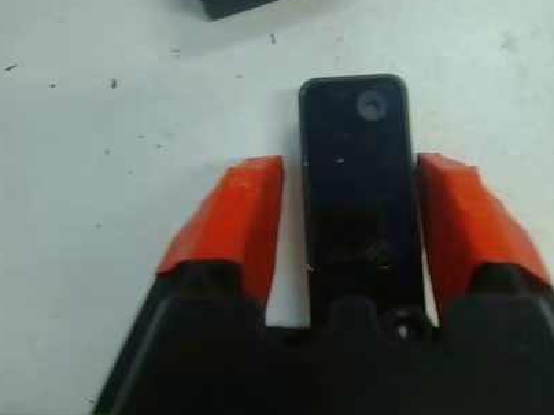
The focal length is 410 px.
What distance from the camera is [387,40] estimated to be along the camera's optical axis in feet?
0.38

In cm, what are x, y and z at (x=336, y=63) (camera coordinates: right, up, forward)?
(1.7, 4.2, 11.8)

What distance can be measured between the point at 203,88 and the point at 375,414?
10.3 centimetres

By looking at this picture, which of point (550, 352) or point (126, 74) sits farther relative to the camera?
point (126, 74)

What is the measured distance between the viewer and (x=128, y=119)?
0.421 feet

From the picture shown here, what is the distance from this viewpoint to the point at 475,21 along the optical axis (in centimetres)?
11.1

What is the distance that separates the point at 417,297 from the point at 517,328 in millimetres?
45

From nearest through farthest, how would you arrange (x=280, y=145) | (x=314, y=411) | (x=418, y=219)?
(x=314, y=411)
(x=418, y=219)
(x=280, y=145)

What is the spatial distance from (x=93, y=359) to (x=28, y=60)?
0.09 m

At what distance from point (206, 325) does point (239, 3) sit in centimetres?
9.6

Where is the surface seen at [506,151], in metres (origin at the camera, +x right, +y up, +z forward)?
(0.065, 0.016, 0.108)

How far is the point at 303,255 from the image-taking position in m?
0.12

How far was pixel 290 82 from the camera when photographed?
12.0cm

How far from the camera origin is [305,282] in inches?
4.59

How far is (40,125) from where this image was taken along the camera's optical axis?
0.13 m

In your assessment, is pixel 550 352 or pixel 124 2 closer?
pixel 550 352

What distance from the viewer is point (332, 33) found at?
0.390ft

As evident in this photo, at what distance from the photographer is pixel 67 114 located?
0.13 m

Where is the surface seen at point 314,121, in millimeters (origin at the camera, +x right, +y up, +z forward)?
(10, 22, 105)

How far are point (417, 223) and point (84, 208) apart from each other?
95 millimetres

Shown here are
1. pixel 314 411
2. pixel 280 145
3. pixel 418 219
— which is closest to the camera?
pixel 314 411
